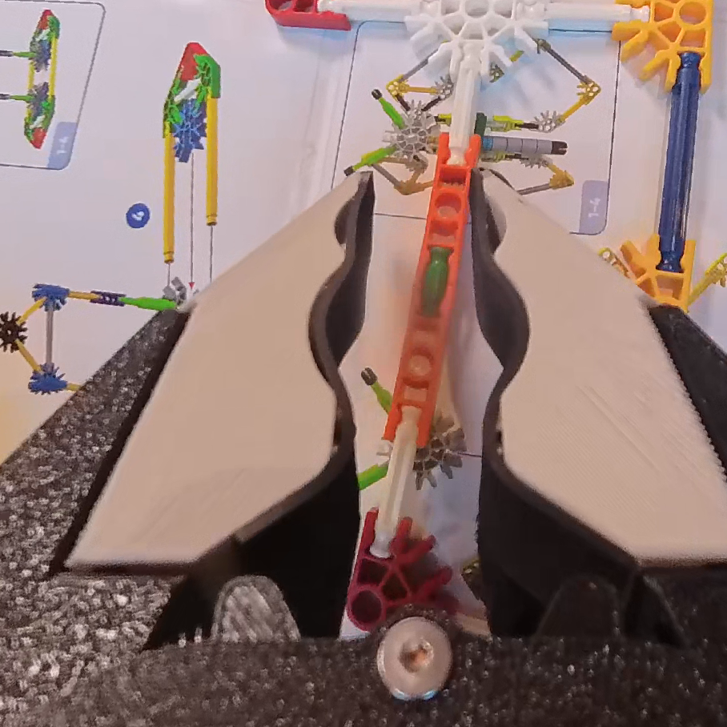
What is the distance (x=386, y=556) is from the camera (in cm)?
15.3

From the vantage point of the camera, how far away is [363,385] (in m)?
0.161

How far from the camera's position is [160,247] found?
0.175 meters

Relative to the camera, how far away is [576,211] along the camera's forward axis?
149mm

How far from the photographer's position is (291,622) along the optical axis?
6.4cm

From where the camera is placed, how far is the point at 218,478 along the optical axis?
0.076 metres
